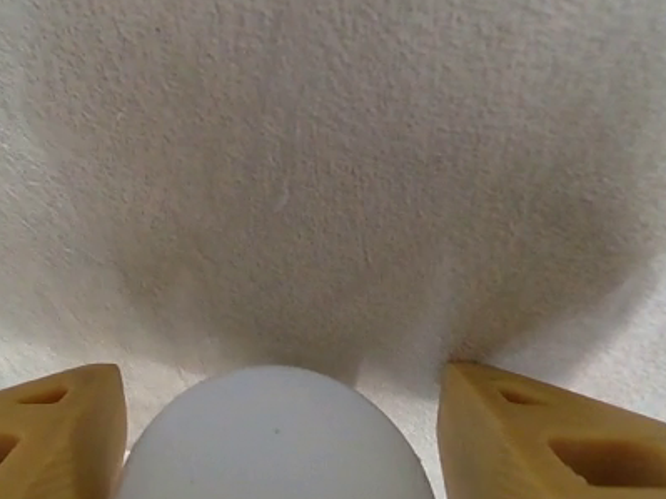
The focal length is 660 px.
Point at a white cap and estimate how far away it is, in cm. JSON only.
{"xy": [271, 469], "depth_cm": 6.9}
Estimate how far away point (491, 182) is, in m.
0.06
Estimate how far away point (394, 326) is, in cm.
8.3
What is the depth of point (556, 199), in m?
0.06
